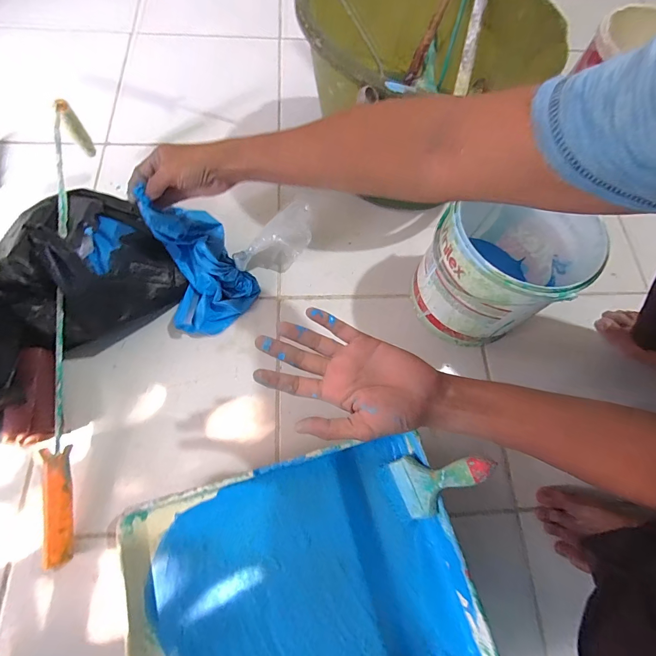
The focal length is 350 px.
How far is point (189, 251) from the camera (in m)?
0.41
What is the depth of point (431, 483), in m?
0.36
